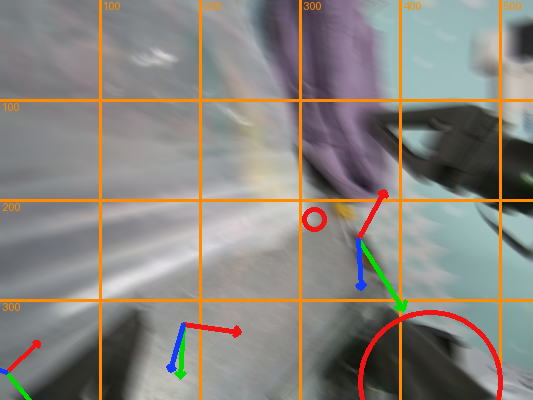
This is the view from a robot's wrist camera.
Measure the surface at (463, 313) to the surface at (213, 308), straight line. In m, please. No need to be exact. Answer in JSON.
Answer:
{"estimate_m": 0.64}
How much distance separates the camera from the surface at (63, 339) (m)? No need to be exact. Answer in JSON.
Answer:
{"estimate_m": 0.15}
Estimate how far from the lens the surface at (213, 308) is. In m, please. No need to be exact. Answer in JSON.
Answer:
{"estimate_m": 0.24}
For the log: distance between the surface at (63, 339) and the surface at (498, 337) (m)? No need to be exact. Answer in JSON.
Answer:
{"estimate_m": 0.78}
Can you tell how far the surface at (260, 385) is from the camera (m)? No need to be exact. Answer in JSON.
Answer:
{"estimate_m": 0.27}
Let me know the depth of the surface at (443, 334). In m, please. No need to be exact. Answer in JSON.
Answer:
{"estimate_m": 0.36}
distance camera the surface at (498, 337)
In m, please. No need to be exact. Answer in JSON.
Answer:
{"estimate_m": 0.55}
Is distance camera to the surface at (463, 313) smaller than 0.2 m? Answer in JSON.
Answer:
{"estimate": false}
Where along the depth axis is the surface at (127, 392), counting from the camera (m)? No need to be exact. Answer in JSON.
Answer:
{"estimate_m": 0.09}
